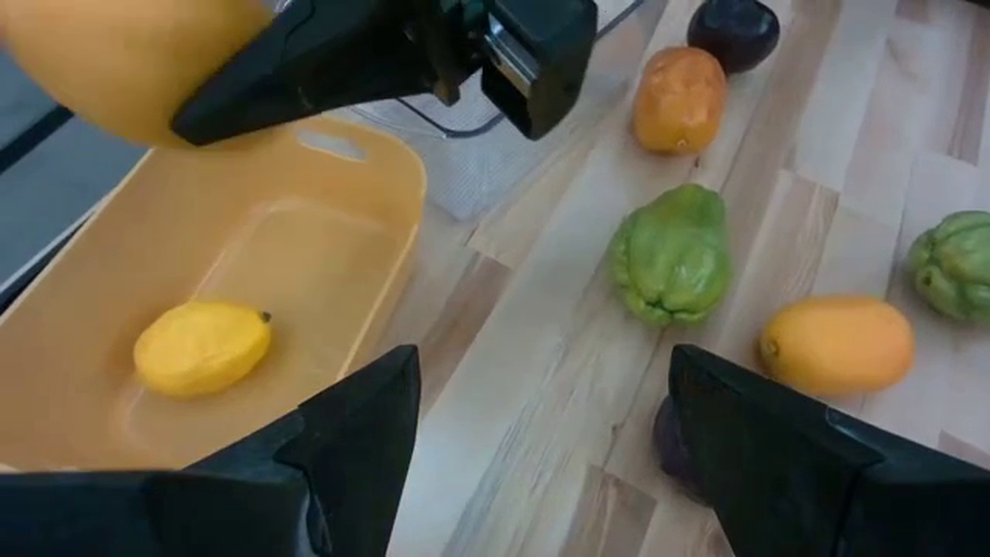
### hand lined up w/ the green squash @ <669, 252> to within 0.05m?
no

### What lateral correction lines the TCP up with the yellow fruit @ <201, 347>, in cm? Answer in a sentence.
Seen from the wrist camera, the yellow fruit @ <201, 347> is offset from the fingertips by 15.8cm left.

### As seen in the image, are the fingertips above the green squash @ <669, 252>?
No.

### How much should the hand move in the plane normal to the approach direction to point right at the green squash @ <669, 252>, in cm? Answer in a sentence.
To line the gripper up with the green squash @ <669, 252> in its own frame, it should move 8.1cm right and 2.1cm down.

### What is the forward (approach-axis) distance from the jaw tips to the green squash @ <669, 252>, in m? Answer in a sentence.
The forward offset of the green squash @ <669, 252> from the gripper's fingertips along the gripper's pointing direction is 0.163m.

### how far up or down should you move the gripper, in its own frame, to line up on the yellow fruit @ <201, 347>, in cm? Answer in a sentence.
In the gripper's frame, the vertical correction needed to align with the yellow fruit @ <201, 347> is 5.9cm down.

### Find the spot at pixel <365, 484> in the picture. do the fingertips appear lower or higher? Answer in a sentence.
In the picture, the fingertips appear higher than the spot at pixel <365, 484>.

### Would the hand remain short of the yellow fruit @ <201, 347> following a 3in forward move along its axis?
yes

